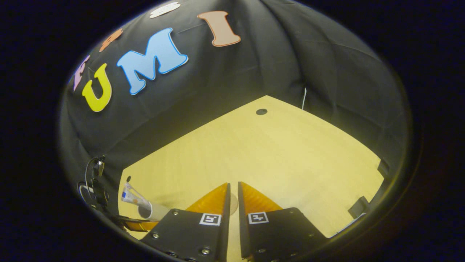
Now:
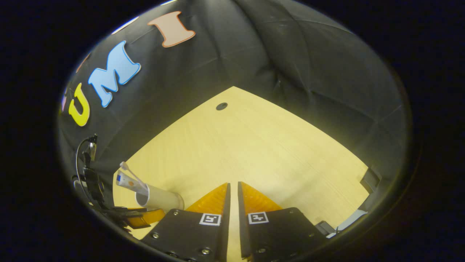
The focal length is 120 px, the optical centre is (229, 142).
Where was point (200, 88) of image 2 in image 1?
[240, 92]
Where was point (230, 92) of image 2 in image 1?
[266, 100]
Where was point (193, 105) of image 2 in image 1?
[230, 108]
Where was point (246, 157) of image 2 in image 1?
[299, 152]
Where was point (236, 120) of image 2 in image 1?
[281, 123]
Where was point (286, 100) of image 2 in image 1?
[311, 112]
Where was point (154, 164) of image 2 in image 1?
[189, 161]
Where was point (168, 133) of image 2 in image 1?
[202, 131]
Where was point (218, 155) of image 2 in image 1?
[272, 151]
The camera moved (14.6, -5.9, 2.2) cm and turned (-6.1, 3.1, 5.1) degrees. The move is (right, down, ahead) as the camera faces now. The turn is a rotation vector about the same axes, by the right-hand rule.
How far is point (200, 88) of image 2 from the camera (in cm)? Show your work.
In image 1: (240, 92)
Lens distortion: too large to triangulate
Depth ≈ 55.4 cm
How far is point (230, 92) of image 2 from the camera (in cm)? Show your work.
In image 1: (266, 100)
Lens distortion: too large to triangulate
Depth ≈ 58.8 cm
